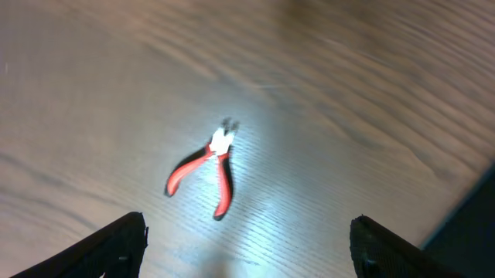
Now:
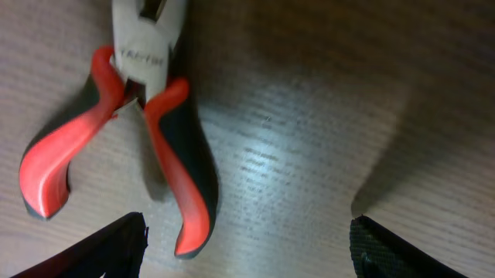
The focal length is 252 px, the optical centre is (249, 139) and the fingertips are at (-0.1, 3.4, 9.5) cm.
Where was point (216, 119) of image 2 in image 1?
[236, 163]
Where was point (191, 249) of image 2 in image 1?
[220, 213]
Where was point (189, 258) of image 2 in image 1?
[219, 220]
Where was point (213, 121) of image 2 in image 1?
[235, 163]
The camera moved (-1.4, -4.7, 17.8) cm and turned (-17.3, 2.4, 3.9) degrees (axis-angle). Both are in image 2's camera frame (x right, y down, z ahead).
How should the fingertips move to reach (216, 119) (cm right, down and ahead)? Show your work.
Match in image 1: (236, 163)
Lens distortion: small, but there's too little parallax to triangulate reliably
Depth ≈ 7.9 cm
Right of the camera = (x - centre x) * depth / focal length = (216 - 249) * 7.9 / 252 = -1.0 cm
Down from the camera = (y - centre y) * depth / focal length = (119 - 139) * 7.9 / 252 = -0.6 cm
Offset = (right, down, depth) - fingertips = (-1.0, -0.6, 7.9) - (-0.1, 3.4, 9.5) = (-0.9, -4.0, -1.6) cm
Is that point where the fingertips would close? no
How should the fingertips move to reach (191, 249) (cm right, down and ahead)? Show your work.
Match in image 1: (220, 213)
Lens distortion: small
Corrected for the turn = (220, 213) rotated by (17.3, -2.4, -3.9) degrees = (213, 137)
Parallax in y = 137 - 249 = -112 px
Pixels from centre = 137 - 139 = -2 px
Depth = (focal length * move down - pixels from centre * move ahead) / parallax = (252 * (-4.7) - (-2) * 17.8) / (-112) = (-1184.4 - (-35.6)) / (-112) = -1148.8 / (-112) = 10.3 cm
Right of the camera = (x - centre x) * depth / focal length = (191 - 249) * 10.3 / 252 = -2.4 cm
Down from the camera = (y - centre y) * depth / focal length = (249 - 139) * 10.3 / 252 = 4.5 cm
Offset = (right, down, depth) - fingertips = (-2.4, 4.5, 10.3) - (-0.1, 3.4, 9.5) = (-2.3, 1.1, 0.8) cm
Is that point where the fingertips would close? maybe
